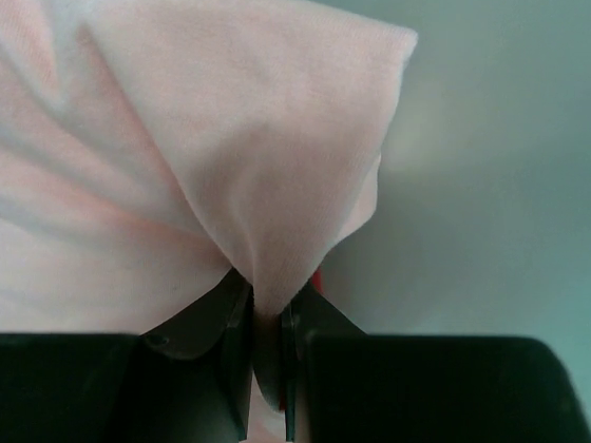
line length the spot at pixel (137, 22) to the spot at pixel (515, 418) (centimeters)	15
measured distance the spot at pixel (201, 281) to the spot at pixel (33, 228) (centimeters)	7
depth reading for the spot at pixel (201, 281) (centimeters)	16
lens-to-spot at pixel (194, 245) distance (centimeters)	16
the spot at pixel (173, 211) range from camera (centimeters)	16
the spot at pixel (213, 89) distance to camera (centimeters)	13
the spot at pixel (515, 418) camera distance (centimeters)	3
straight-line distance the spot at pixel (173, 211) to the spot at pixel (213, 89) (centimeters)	5
